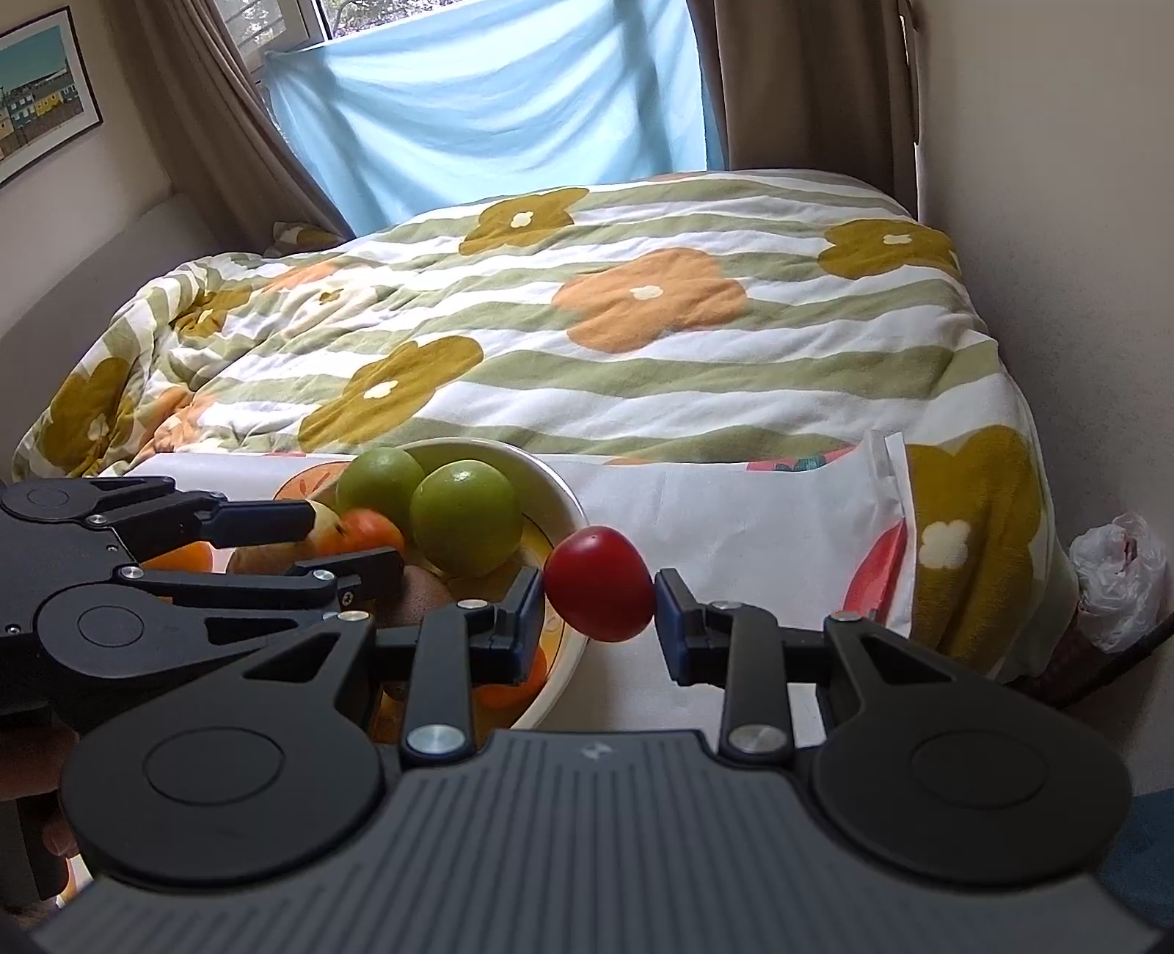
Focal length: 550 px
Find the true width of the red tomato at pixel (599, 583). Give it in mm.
26 mm wide.
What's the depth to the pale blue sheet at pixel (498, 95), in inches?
It's about 50.0 in away.
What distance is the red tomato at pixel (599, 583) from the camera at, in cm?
Around 13.5 cm.
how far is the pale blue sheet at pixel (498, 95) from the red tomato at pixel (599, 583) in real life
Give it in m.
1.549 m
